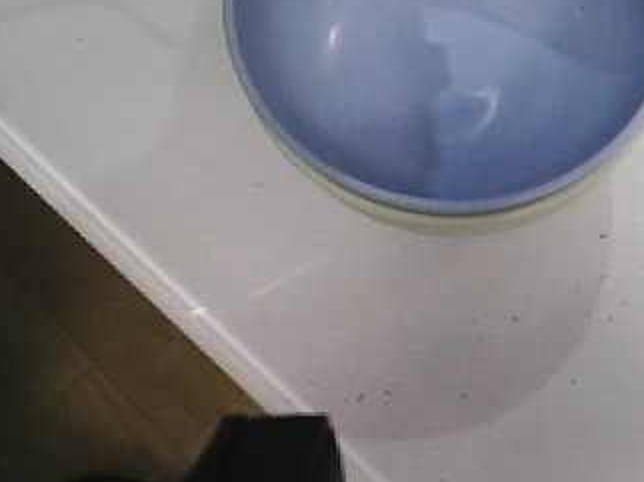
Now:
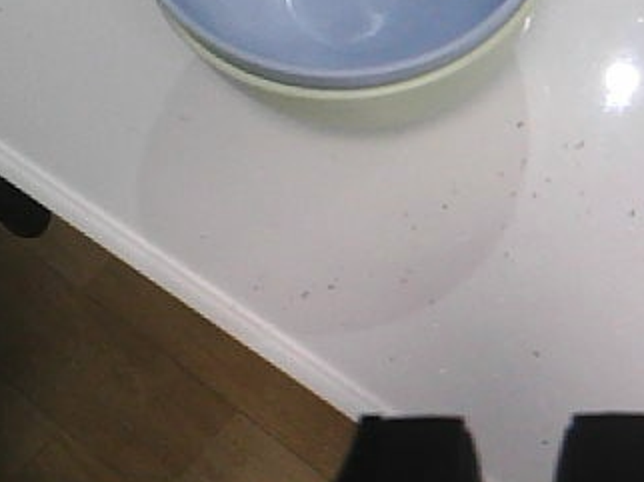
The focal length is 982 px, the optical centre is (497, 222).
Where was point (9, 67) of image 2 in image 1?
[88, 108]
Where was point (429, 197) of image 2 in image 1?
[500, 306]
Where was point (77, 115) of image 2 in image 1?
[152, 169]
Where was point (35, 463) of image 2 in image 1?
[66, 396]
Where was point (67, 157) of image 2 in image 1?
[137, 214]
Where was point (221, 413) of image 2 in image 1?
hidden
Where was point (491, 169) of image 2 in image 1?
[567, 283]
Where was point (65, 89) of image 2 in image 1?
[142, 139]
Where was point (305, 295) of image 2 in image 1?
[362, 397]
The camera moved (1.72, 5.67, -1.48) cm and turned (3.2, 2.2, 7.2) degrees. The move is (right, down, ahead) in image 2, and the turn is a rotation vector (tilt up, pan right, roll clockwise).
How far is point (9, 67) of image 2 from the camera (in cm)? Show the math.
Same point in image 1: (88, 108)
Lens distortion: small
Corrected for the turn = (88, 108) rotated by (-3.2, -2.2, -7.2) degrees = (37, 217)
Disparity in y = 217 − 67 = 150 px
Pixels from centre = 217 − 222 = -5 px
Depth = (focal length × move down − pixels from centre × move ahead) / disparity = (982 × 5.67 − (-5) × (-1.48)) / 150 = (5567.94 − 7.4) / 150 = 5560.54 / 150 = 37.1 cm
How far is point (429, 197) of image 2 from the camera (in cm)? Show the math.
Same point in image 1: (500, 306)
Lens distortion: small
Corrected for the turn = (500, 306) rotated by (-3.2, -2.2, -7.2) degrees = (476, 363)
Disparity in y = 363 − 197 = 166 px
Pixels from centre = 363 − 222 = 141 px
Depth = (focal length × move down − pixels from centre × move ahead) / disparity = (982 × 5.67 − 141 × (-1.48)) / 166 = (5567.94 − (-208.68)) / 166 = 5776.62 / 166 = 34.8 cm
